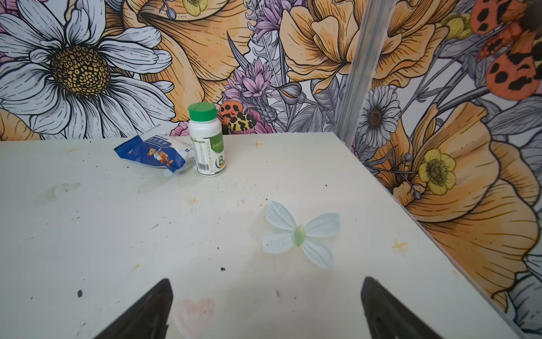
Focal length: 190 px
Check which of the packet and the pale blue printed butterfly is farther from the camera. packet
Please work out how wide the upright bottle is. Report lengths in centimetres. No need to be exact. 5
I'd like the distance from the camera to the upright bottle. Report lengths in centimetres. No need to be exact. 29
